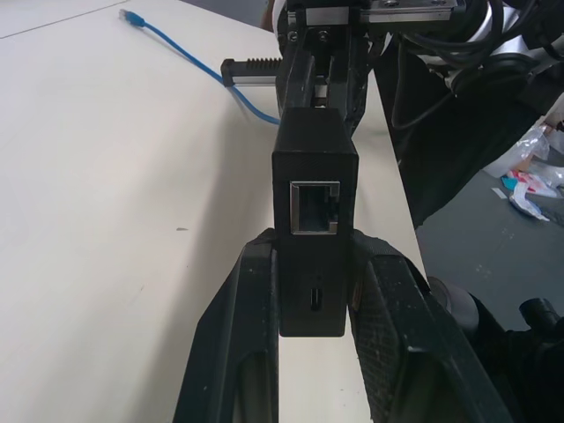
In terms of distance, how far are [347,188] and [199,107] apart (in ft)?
0.857

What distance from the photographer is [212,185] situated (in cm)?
24.3

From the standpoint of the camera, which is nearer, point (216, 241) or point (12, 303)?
point (12, 303)

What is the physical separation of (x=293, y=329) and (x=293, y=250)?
24 mm

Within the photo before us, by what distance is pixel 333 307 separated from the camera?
0.310ft

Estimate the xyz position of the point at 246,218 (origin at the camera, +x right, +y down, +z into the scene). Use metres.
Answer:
(-0.024, 0.004, 0.230)

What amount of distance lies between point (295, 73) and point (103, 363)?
0.143 metres

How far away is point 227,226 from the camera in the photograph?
8.67 inches

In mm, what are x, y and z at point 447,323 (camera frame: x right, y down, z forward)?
(29, 20, 61)

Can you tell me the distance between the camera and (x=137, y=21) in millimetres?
403

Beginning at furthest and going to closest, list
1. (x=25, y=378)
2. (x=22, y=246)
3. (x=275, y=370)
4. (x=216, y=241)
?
(x=216, y=241)
(x=22, y=246)
(x=25, y=378)
(x=275, y=370)

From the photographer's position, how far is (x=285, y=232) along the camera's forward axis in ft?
0.292

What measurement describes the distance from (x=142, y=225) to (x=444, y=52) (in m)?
0.258

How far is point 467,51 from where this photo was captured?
0.899 ft

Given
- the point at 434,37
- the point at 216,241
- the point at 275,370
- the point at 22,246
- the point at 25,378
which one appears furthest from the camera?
the point at 434,37

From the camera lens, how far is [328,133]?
9.7 centimetres

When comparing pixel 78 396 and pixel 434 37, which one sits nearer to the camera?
pixel 78 396

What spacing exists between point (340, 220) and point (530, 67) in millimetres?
343

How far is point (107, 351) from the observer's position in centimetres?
14.5

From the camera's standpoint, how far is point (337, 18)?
16.4cm

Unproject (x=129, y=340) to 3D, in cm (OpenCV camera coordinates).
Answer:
(-6.7, 5.6, 15.0)
